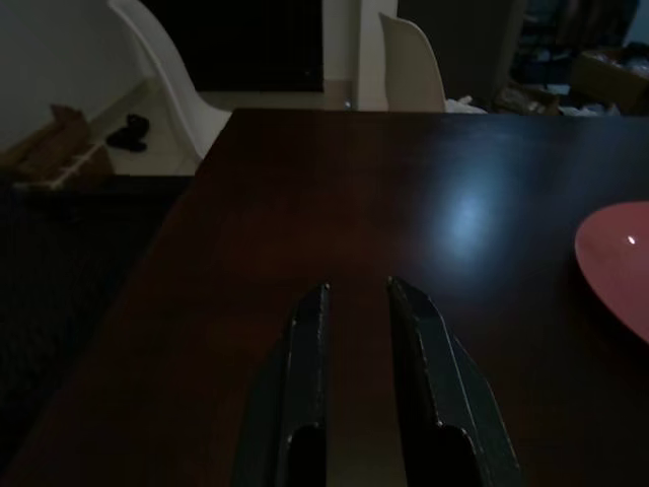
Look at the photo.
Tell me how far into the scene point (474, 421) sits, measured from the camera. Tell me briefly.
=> From the lens, point (474, 421) is about 2.6 in away.
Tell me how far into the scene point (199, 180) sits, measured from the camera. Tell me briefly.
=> From the lens, point (199, 180) is about 16.1 in away.
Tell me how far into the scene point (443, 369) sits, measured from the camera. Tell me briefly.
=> From the lens, point (443, 369) is about 2.9 in away.
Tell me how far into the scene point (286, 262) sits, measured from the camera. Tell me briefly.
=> From the lens, point (286, 262) is about 12.3 in away.
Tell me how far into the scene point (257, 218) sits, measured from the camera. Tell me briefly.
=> From the lens, point (257, 218) is about 13.9 in away.
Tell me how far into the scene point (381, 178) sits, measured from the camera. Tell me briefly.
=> From the lens, point (381, 178) is about 16.2 in away.
